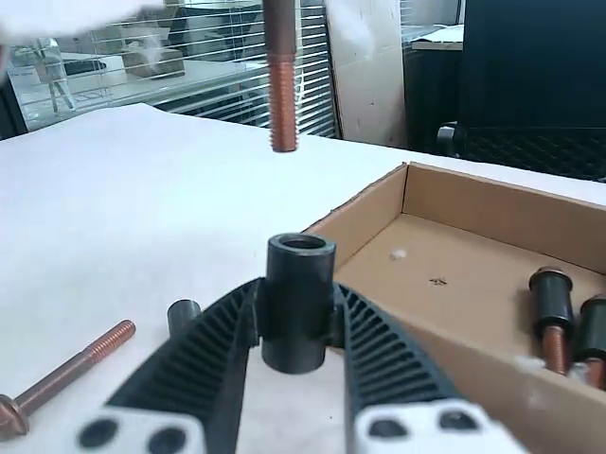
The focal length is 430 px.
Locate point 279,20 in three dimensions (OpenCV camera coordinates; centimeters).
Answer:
(-0.9, -5.8, 11.9)

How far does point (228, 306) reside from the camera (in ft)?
0.376

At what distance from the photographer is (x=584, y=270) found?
257 millimetres

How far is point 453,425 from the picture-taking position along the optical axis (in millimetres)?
76

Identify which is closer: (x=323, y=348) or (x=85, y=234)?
(x=323, y=348)

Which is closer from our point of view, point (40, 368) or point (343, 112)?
point (40, 368)

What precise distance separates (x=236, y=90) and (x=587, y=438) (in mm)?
907

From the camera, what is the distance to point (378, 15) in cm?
109.4

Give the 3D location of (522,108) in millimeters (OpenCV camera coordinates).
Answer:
(313, -178, 641)

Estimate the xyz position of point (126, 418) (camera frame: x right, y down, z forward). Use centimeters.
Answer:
(-3.3, 3.4, 7.5)

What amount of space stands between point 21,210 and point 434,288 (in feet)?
1.205

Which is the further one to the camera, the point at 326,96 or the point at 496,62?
the point at 326,96

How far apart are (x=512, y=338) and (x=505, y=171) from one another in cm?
22.1

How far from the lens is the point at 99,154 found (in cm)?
51.7

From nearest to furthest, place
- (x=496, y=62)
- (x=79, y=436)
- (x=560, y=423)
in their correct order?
1. (x=79, y=436)
2. (x=560, y=423)
3. (x=496, y=62)

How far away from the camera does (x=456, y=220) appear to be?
29.8cm

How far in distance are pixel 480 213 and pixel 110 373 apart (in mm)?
240

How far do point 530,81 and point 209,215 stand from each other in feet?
1.698

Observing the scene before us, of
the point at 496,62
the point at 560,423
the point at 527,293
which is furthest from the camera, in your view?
the point at 496,62

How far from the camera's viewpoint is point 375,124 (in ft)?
4.005

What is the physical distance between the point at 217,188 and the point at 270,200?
63mm

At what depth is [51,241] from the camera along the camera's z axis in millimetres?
338

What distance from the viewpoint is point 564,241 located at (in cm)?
25.8
